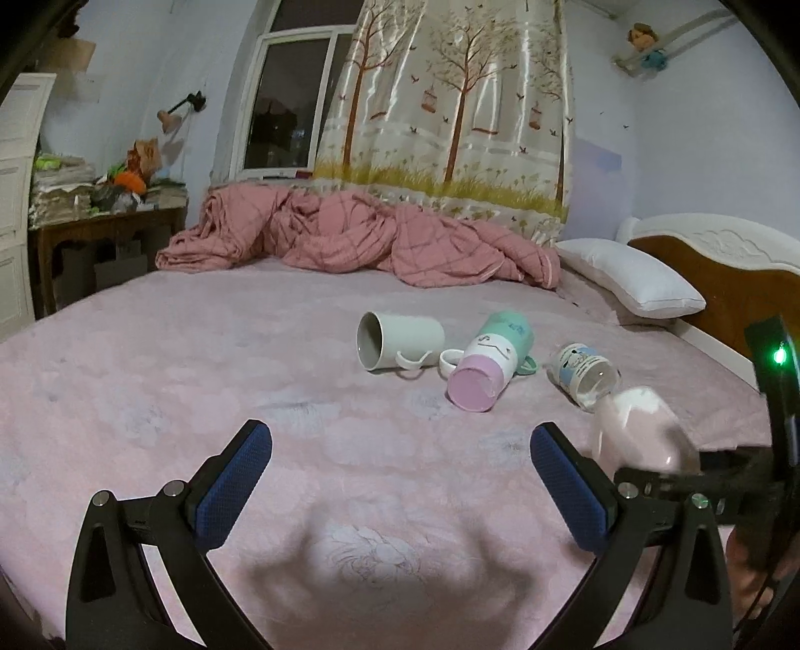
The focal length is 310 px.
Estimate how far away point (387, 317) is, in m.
0.419
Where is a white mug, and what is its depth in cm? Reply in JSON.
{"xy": [390, 339], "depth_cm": 40.4}
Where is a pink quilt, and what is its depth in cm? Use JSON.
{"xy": [340, 231], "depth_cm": 101.9}
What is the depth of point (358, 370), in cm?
42.4
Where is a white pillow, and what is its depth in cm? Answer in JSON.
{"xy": [645, 285], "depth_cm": 73.7}
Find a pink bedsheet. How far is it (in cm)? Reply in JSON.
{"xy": [398, 520], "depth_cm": 19.9}
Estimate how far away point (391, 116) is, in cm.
110.5
